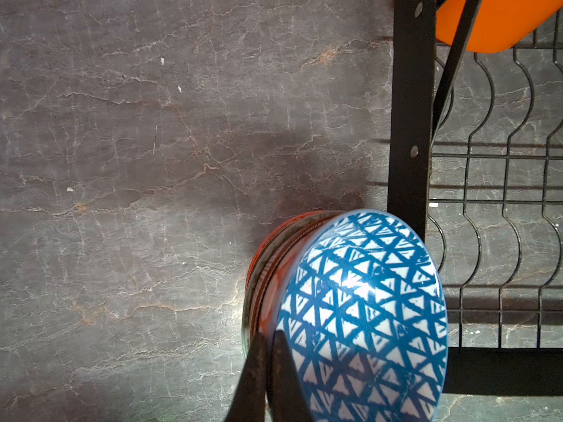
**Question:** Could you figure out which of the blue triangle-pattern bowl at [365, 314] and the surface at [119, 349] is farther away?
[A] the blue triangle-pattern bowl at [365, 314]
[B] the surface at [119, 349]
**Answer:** [B] the surface at [119, 349]

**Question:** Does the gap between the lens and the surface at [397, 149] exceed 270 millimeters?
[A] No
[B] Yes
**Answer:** [A] No

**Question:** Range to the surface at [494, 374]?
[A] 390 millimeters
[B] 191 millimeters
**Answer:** [B] 191 millimeters

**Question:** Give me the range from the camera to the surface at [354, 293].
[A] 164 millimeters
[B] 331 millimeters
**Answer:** [A] 164 millimeters

